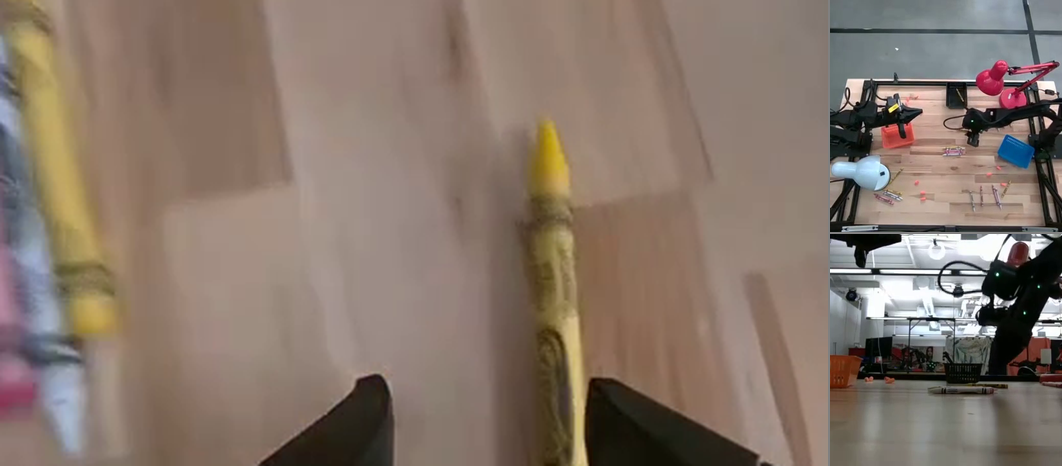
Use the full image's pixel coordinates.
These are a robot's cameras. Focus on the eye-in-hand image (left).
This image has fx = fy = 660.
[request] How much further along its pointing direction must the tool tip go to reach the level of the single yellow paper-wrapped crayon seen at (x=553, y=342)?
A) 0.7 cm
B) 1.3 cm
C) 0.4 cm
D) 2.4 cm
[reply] D
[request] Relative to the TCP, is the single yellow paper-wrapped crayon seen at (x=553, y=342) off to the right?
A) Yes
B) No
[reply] A
